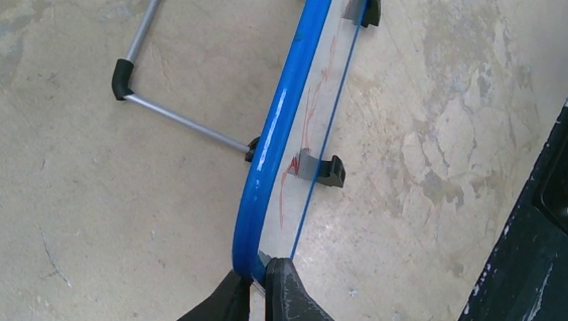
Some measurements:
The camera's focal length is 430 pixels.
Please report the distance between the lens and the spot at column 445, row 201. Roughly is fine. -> 38 centimeters
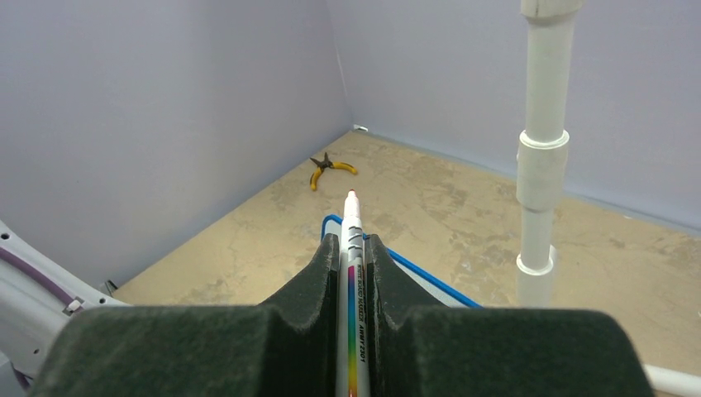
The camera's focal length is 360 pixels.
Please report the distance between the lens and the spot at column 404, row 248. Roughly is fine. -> 65 centimeters
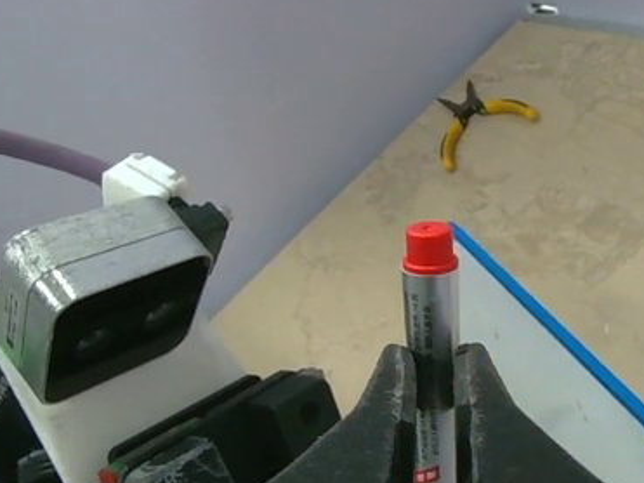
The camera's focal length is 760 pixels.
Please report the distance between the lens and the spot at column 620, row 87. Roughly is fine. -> 76 centimeters
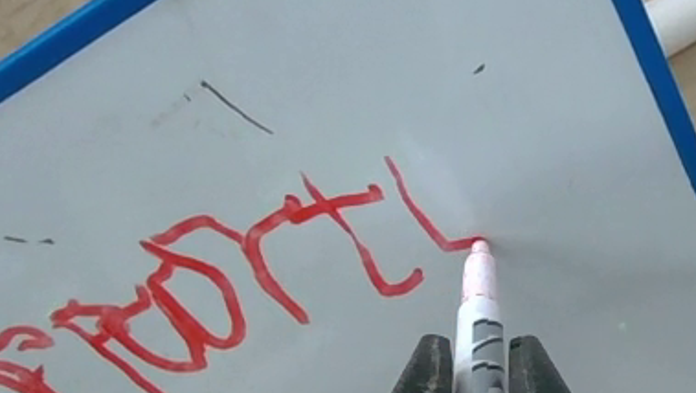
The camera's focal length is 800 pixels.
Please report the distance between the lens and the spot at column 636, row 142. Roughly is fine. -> 18 centimeters
